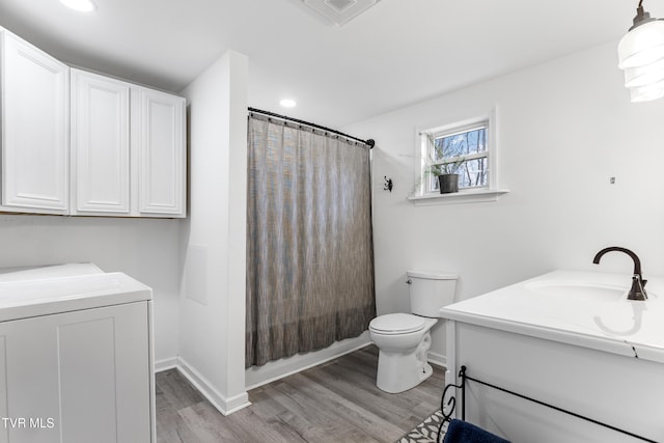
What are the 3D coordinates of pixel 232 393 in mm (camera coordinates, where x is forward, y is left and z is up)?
(2062, 631, -1097)

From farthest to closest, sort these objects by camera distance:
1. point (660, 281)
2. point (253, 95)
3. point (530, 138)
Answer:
point (253, 95) → point (530, 138) → point (660, 281)

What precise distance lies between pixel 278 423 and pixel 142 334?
118cm

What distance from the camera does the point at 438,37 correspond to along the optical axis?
6.38ft

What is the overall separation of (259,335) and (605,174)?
255 centimetres

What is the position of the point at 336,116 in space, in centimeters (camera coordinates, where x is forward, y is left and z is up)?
(332, -5, 107)

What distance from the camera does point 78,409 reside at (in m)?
1.01

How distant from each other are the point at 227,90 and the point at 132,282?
1.32m

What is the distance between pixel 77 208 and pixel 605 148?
3.32 metres

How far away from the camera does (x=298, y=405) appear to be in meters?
2.14

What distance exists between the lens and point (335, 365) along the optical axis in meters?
2.78

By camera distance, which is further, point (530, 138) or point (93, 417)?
point (530, 138)

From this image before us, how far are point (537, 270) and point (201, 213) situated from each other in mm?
2438

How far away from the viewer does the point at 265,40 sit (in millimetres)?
1969

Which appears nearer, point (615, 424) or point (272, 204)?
point (615, 424)

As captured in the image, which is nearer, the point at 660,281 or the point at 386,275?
the point at 660,281

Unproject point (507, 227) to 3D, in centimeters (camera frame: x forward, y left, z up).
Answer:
(244, -132, -5)

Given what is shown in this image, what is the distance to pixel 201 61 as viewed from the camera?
2.22 metres

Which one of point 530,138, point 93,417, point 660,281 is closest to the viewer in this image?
point 93,417

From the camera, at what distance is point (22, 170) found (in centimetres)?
168

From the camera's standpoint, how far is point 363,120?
3.46 metres

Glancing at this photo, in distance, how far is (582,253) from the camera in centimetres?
210

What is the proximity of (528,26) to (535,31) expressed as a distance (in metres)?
0.09
